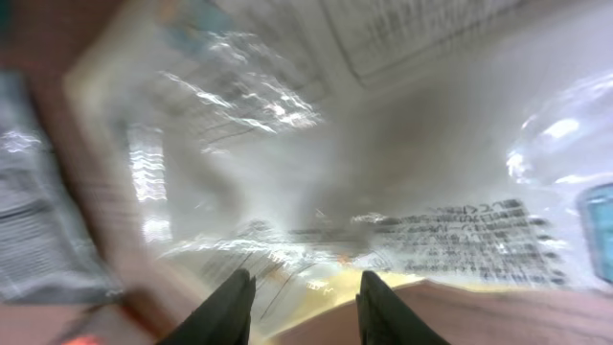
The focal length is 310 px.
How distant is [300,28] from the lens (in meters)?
0.090

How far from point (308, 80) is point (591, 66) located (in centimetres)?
7.1

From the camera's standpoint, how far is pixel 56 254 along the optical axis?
0.164 metres

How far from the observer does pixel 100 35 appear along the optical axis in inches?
4.49

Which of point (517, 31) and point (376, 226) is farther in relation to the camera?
point (376, 226)

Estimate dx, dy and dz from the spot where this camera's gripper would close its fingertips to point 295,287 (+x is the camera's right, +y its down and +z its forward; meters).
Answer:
(-0.004, 0.017, 0.045)

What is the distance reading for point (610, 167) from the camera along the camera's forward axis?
0.081 m

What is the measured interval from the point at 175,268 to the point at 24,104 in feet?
0.342

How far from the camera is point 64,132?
14.4cm

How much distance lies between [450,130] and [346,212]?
4.5 centimetres

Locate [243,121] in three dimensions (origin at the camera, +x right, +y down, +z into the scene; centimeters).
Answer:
(-2.1, -1.8, 11.0)

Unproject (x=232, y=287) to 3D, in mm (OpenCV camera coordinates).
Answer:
(-18, 29, 79)

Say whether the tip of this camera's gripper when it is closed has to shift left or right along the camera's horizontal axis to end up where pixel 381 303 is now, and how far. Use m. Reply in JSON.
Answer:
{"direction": "right", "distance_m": 0.018}

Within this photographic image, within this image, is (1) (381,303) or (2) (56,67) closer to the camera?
(1) (381,303)

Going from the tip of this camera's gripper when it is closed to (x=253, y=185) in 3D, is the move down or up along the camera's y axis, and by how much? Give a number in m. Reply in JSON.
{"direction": "up", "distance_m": 0.029}

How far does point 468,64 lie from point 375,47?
25 mm

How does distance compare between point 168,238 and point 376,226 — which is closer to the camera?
point 376,226

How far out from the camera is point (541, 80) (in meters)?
0.077

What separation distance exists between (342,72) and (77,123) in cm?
12.3

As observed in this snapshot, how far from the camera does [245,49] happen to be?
0.099 metres

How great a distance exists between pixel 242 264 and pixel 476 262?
0.317 feet

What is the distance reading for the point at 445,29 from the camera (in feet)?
0.260

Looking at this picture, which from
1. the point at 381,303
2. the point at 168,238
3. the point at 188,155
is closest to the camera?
the point at 381,303

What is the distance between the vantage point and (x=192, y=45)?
104 mm

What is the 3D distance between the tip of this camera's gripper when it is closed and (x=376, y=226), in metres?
0.035

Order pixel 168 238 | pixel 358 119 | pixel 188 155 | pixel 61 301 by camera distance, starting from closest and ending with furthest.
pixel 358 119 → pixel 188 155 → pixel 168 238 → pixel 61 301

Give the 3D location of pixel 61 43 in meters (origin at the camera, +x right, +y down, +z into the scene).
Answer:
(-0.095, -0.050, 0.121)
